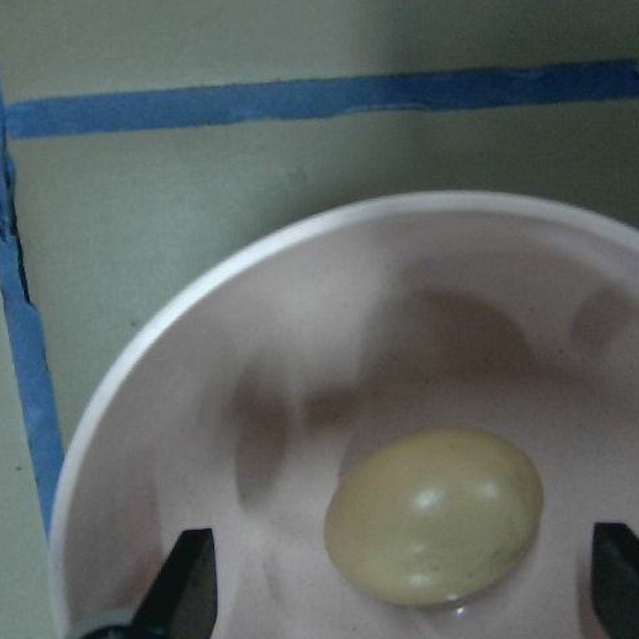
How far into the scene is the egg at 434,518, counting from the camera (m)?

The camera is 0.150 m from the egg at 434,518.

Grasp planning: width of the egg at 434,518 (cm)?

Approximately 5.6 cm.

